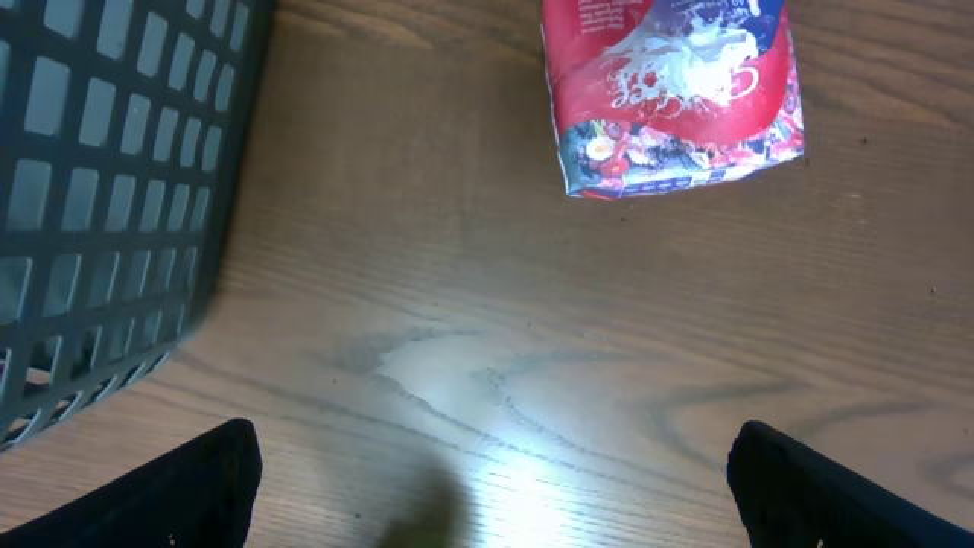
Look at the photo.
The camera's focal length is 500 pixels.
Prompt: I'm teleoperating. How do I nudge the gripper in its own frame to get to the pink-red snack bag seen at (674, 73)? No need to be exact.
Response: The gripper should go 10cm to the right, 5cm up and 21cm forward.

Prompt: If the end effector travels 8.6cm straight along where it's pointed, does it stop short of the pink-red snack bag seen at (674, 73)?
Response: yep

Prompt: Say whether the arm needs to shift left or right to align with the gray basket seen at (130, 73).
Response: Looks like left.

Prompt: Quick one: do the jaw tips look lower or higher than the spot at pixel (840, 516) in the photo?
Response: The jaw tips are higher in the photo.

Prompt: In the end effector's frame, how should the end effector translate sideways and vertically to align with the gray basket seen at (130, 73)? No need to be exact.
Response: Aligning the claw with the gray basket seen at (130, 73) in gripper coordinates takes 15cm to the left and 6cm up.

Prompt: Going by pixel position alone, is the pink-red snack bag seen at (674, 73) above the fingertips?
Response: Yep.

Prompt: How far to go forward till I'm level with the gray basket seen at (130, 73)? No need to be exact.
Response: 16cm from the fingertips.

